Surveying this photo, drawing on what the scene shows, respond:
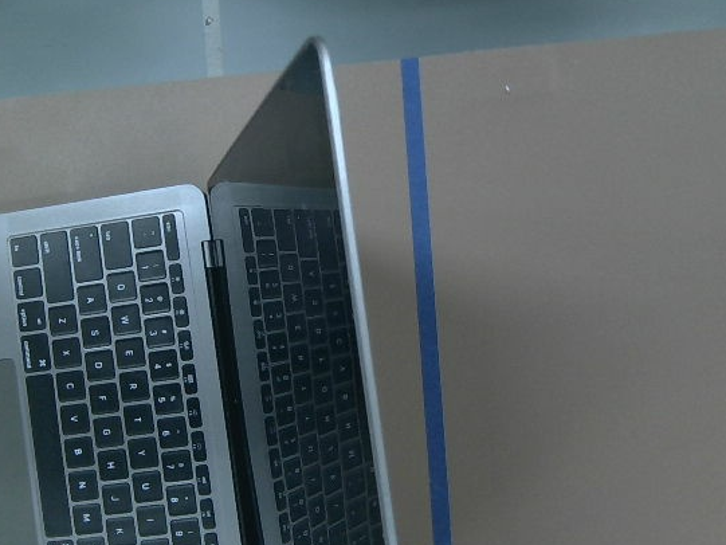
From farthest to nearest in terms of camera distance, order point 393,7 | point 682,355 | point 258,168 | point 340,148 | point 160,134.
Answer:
1. point 393,7
2. point 160,134
3. point 682,355
4. point 258,168
5. point 340,148

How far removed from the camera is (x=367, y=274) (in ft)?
1.18

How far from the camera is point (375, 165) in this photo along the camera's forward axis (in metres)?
0.36

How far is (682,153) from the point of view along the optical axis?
34.3cm

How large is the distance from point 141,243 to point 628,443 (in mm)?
294

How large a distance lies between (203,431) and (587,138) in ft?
0.89

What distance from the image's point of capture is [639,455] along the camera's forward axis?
13.59 inches

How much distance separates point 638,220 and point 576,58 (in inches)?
3.80

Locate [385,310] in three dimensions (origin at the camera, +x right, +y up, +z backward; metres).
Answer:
(0.013, -0.022, -0.357)

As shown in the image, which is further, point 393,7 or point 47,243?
point 393,7

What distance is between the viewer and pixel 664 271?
1.129ft

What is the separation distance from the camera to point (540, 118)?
35.0 cm

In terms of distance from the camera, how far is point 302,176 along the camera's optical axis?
9.08 inches

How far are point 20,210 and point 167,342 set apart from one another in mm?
126

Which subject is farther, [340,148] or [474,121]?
[474,121]

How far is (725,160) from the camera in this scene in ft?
1.12

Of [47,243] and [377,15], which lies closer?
[47,243]

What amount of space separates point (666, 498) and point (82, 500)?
326mm

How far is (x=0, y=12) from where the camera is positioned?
1.24m

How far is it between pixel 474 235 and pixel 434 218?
2.5 cm

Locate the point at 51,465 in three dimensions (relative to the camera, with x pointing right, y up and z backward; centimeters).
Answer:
(-17.9, -11.1, -35.5)

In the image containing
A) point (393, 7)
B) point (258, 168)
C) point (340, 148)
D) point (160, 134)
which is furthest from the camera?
point (393, 7)

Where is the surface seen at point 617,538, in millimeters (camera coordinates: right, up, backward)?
(140, -146, -346)
